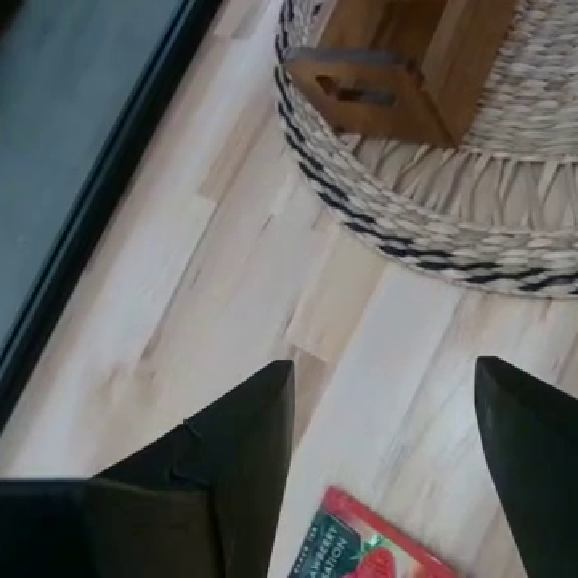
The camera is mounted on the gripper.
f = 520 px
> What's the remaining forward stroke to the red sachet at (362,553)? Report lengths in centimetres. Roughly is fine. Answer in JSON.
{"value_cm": 8}
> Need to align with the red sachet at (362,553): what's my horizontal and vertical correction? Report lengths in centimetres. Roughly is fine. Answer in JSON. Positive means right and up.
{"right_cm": 0, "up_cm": -14}
